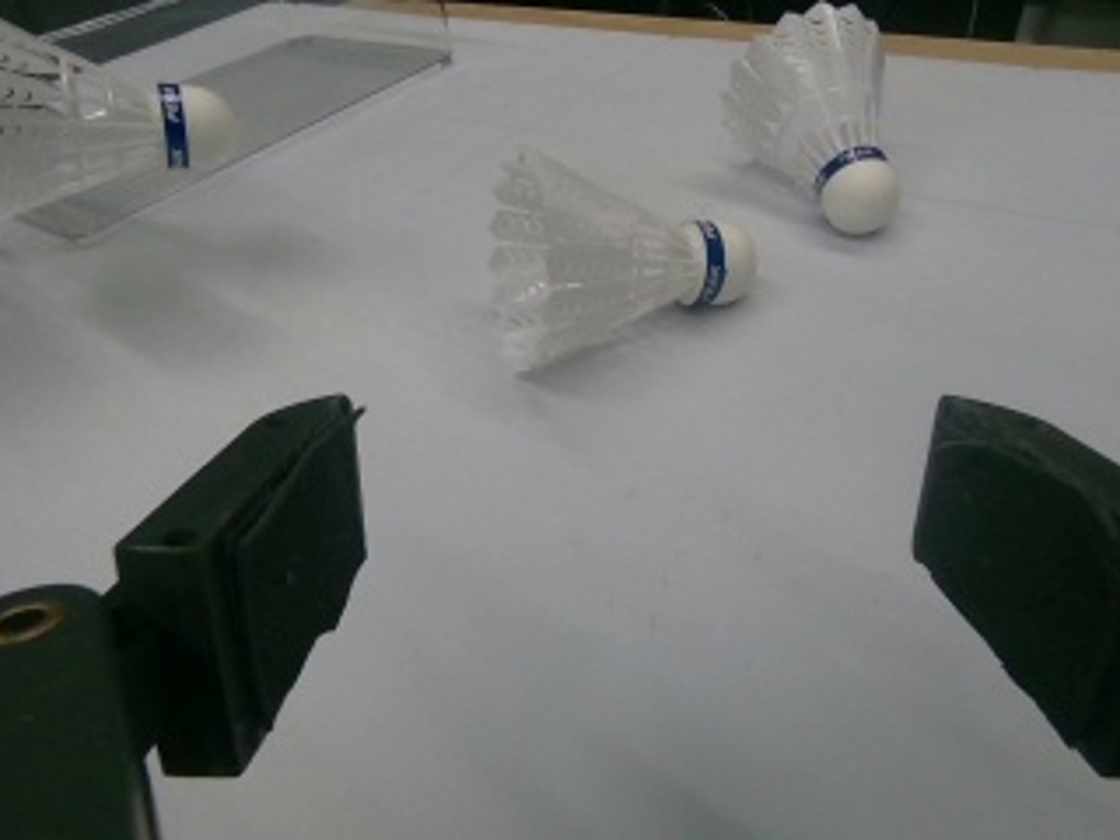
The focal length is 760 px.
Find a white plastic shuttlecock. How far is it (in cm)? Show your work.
Pixel: (799, 96)
Endpoints: (729, 131), (876, 115)
Size in the image = √((876 − 729)² + (131 − 115)²) = 148 px
Physical size ≈ 5.4 cm
Depth = focal length × physical size ÷ size in the image = 760 × 5.4 ÷ 148 = 27.7 cm
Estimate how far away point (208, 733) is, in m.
0.067
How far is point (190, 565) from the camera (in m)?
0.062
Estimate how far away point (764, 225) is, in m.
0.278
